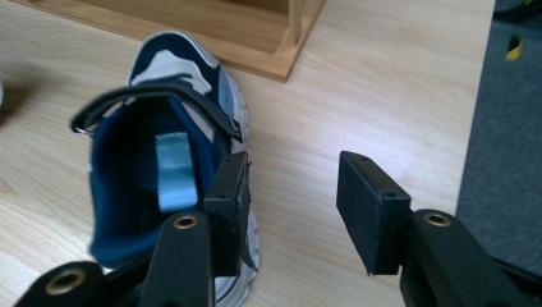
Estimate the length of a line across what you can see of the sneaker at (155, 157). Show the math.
Physical size ≈ 7.6 cm
Opposite edges: (94, 102), (199, 198)
Size in pixels = √((199 - 94)² + (198 - 102)²) = 142 px
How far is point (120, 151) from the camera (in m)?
0.159
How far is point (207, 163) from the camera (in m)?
0.144
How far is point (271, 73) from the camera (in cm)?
25.3
